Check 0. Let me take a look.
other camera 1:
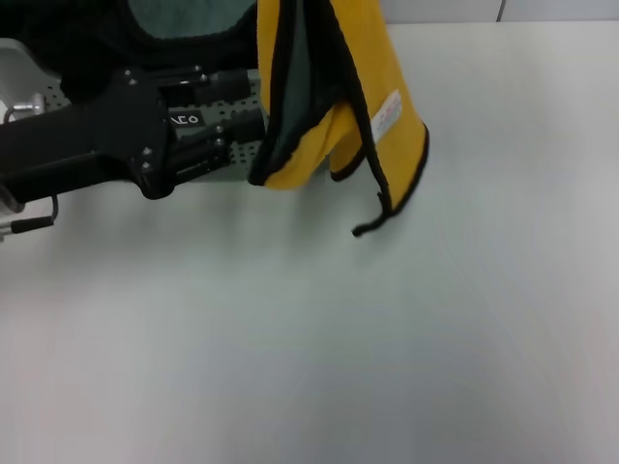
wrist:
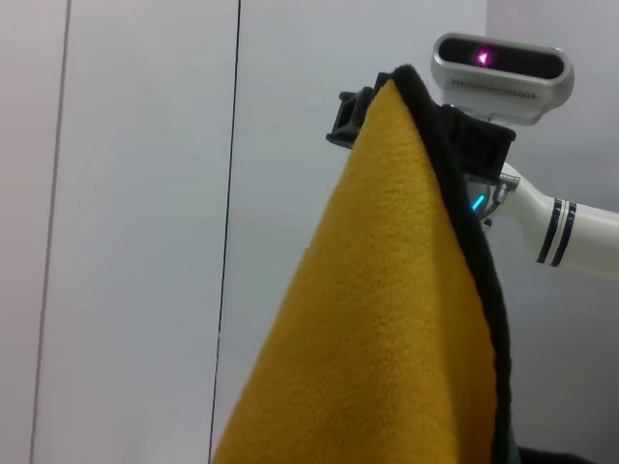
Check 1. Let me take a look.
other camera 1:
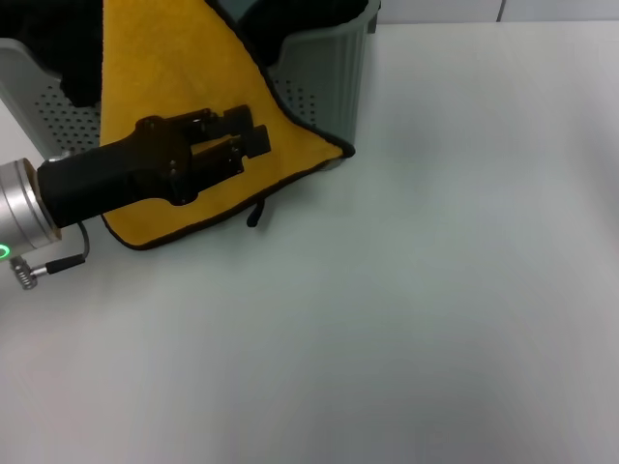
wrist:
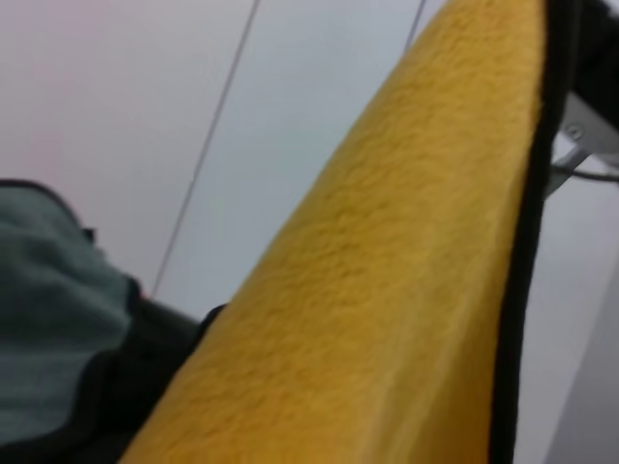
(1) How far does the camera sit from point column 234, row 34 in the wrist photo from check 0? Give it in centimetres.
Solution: Roughly 89.4 cm.
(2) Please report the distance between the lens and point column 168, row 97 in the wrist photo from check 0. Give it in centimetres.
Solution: Roughly 72.6 cm.
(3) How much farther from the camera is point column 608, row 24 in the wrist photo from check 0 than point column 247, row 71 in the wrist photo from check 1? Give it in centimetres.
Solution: 72.5 cm.
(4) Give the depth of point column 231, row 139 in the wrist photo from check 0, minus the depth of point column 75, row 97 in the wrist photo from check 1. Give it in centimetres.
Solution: 44.8 cm.
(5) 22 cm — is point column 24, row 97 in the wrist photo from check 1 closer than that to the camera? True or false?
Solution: False.
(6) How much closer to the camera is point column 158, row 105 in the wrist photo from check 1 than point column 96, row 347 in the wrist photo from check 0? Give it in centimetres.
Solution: 9.7 cm.
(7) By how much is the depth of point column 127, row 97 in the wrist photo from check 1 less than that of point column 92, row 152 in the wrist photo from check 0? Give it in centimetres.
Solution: 11.6 cm.
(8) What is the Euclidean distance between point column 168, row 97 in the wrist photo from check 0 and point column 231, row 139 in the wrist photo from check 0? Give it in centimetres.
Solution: Roughly 17.6 cm.
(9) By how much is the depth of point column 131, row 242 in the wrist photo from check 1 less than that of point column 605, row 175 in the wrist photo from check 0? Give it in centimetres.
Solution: 77.5 cm.
